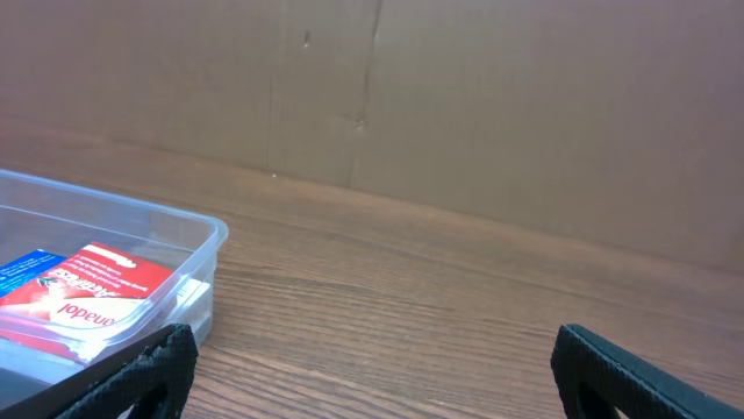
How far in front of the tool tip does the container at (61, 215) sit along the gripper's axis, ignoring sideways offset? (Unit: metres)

0.215 metres

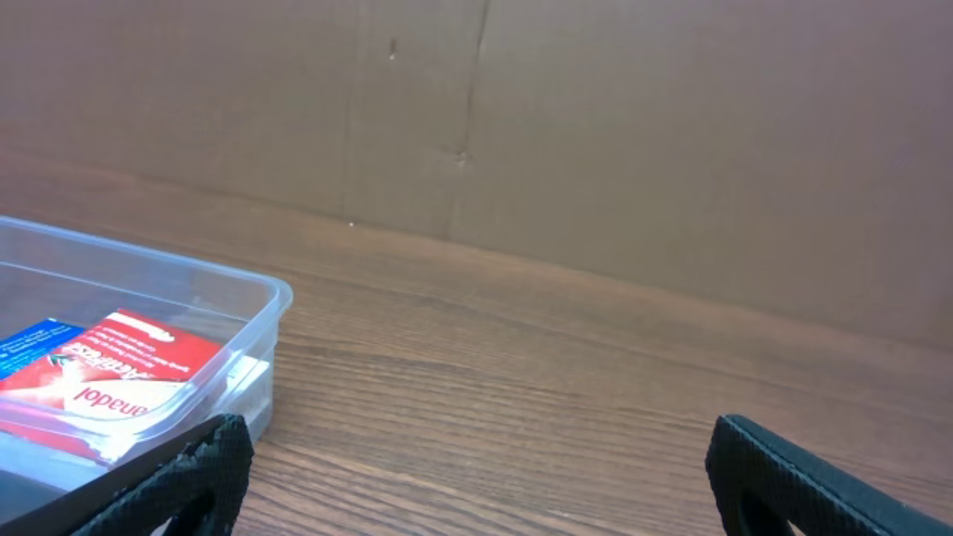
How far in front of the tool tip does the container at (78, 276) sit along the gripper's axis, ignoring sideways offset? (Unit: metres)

0.215 metres

